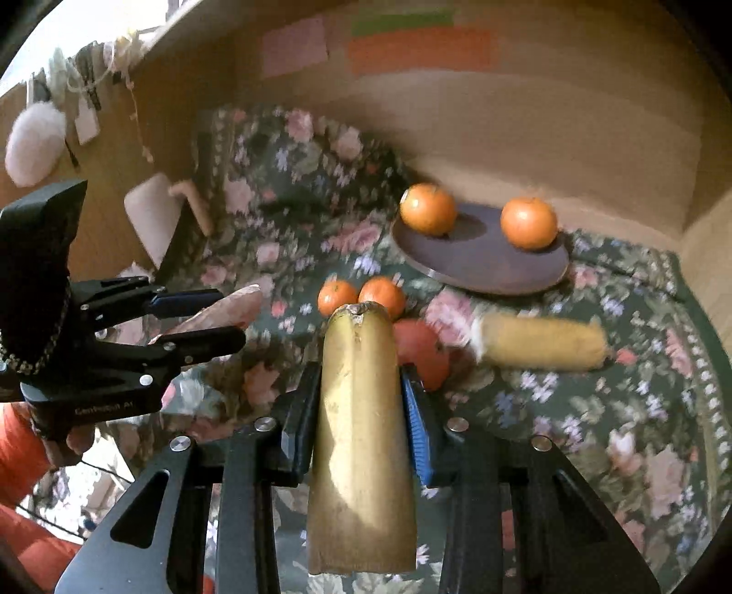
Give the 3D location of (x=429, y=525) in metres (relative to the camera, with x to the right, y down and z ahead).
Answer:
(0.036, 0.114, 0.108)

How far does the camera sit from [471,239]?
0.974 feet

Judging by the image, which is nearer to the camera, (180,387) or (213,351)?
(213,351)

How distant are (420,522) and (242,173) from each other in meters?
0.427

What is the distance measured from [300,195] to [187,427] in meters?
0.306

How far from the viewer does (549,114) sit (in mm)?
227

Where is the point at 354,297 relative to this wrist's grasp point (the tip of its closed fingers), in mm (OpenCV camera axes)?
(-4, -41, 104)

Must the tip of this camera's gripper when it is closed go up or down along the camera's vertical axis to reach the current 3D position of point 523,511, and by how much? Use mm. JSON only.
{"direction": "down", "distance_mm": 17}

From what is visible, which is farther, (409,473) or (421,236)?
(421,236)

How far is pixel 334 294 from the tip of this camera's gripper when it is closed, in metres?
0.111

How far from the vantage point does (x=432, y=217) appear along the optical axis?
0.912 feet

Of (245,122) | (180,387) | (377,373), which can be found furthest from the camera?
(245,122)

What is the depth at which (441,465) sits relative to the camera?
0.212ft

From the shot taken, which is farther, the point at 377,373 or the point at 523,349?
the point at 523,349

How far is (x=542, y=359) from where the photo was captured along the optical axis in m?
0.156

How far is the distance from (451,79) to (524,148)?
0.129m

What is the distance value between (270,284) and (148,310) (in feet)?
0.473

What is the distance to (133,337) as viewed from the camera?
25.1cm

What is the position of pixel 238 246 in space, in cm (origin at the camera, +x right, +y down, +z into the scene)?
(-16.6, -7.8, 36.1)

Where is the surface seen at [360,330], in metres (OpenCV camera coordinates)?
(0.001, 0.011, 0.114)

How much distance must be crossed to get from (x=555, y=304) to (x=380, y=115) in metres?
0.339

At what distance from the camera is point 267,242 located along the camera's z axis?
350 millimetres

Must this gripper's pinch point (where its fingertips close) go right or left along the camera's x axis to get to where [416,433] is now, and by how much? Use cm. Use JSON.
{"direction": "right", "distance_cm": 1.8}

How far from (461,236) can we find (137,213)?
43.0 centimetres

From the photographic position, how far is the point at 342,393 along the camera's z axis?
9.3 centimetres

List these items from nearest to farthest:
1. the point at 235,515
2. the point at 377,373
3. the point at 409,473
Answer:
the point at 235,515 → the point at 409,473 → the point at 377,373

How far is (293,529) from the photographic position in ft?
0.381
